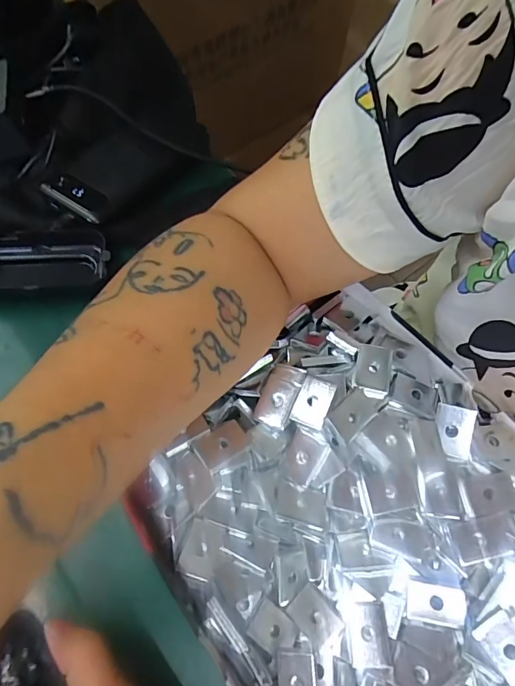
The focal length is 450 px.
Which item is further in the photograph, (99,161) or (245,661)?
(99,161)

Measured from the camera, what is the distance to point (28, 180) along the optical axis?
0.396 metres

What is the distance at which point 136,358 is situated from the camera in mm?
167

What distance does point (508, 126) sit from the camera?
0.166m

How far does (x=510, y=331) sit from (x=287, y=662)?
208 millimetres

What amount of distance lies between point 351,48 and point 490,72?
3.797 ft

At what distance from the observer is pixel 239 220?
9.45 inches

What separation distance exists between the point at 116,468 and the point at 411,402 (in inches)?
6.86

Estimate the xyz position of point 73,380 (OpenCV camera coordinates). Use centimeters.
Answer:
(-6.2, 1.3, 15.2)

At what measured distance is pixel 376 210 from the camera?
204mm

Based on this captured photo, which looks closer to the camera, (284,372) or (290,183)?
(290,183)

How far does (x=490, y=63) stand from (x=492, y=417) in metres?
0.189

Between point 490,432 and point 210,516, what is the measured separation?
0.558 feet

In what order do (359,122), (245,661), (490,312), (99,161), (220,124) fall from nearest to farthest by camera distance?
(359,122), (245,661), (490,312), (99,161), (220,124)

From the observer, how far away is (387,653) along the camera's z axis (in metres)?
0.222

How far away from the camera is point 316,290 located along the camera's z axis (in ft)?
0.828

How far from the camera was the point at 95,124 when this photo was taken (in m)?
0.410

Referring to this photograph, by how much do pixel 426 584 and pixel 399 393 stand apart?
0.101 metres

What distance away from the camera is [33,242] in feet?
1.218

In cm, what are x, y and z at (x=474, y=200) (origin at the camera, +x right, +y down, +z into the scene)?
(9.7, -6.4, 20.1)

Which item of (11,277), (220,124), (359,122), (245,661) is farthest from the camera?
(220,124)

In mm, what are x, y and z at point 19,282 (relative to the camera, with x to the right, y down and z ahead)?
(-197, -50, 370)

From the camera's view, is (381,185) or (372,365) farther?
(372,365)
